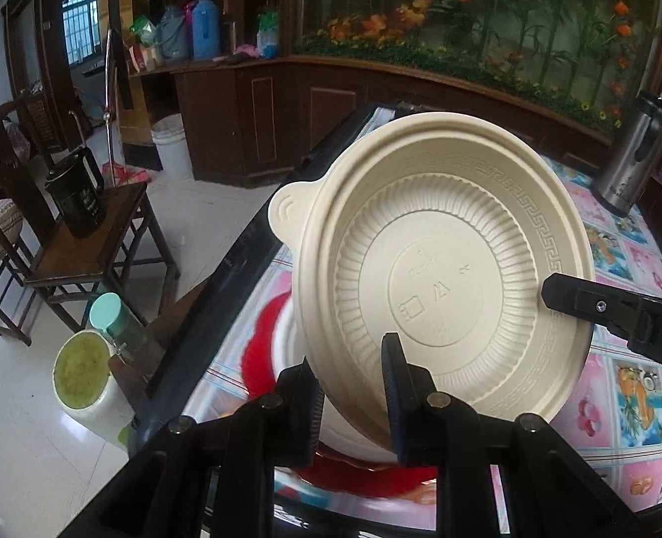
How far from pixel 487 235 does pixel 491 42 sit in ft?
4.475

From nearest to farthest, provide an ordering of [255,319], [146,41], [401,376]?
1. [401,376]
2. [255,319]
3. [146,41]

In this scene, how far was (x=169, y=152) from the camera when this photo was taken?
1592 mm

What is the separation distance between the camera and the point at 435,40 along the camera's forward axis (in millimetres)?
1003

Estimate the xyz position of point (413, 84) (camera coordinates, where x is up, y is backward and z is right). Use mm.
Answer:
(801, -1121, 344)

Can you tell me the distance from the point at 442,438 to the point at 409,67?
142.2 cm

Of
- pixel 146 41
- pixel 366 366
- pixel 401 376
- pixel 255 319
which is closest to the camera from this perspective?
pixel 401 376

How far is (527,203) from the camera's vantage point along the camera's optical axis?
0.130 metres

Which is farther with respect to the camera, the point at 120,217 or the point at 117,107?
the point at 117,107

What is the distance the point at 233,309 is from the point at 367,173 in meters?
0.237

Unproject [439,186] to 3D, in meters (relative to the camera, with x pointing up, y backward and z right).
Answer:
(0.040, -0.139, 0.053)

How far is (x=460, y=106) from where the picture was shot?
112.0 cm

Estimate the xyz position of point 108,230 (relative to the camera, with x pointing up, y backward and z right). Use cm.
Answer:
(10.9, -74.7, -67.7)

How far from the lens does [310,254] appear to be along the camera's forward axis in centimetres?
9.7

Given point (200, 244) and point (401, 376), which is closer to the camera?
point (401, 376)

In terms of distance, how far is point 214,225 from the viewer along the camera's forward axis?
4.776ft

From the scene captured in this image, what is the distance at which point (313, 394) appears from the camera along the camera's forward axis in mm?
88

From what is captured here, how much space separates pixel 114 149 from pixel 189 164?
75.4 cm

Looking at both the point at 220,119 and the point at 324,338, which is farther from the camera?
the point at 220,119

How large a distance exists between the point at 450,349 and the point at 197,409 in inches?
8.47

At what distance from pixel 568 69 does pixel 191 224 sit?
6.558 ft

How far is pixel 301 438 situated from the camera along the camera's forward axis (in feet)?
0.239

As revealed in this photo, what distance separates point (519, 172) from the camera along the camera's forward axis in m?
0.122
